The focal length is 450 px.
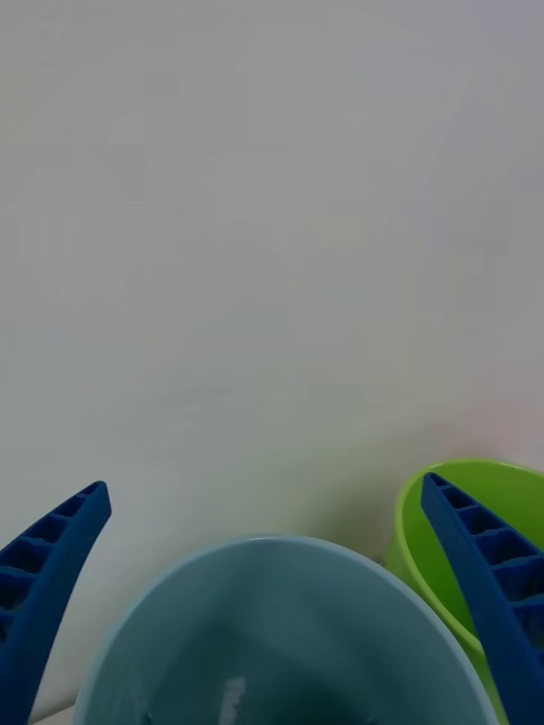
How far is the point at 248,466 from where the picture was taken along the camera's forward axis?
341mm

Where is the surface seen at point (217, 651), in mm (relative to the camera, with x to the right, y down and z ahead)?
(-34, 183, 281)

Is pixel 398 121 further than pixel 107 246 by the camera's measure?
Yes

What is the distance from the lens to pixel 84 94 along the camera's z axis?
206 millimetres

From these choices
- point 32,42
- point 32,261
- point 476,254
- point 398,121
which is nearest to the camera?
point 32,42

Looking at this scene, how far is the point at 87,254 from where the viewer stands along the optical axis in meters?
0.235

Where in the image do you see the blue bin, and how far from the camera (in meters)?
[282,636], 0.287 meters

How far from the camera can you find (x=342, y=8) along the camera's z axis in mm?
235

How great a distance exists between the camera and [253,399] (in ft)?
1.041

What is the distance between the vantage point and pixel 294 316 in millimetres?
302

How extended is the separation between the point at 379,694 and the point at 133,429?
0.719 ft

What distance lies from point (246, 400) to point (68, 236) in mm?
153

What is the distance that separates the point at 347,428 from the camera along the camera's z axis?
37.3cm

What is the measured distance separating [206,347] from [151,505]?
126 millimetres

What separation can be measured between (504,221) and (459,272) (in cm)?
5.4

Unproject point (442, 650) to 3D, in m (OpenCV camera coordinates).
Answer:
(0.085, 0.141, 0.218)

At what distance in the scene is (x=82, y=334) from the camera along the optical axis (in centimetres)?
25.1

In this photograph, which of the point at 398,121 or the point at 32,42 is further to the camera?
the point at 398,121

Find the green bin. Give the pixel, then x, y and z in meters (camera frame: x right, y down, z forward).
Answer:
(506, 482), at (0.181, 0.090, 0.340)
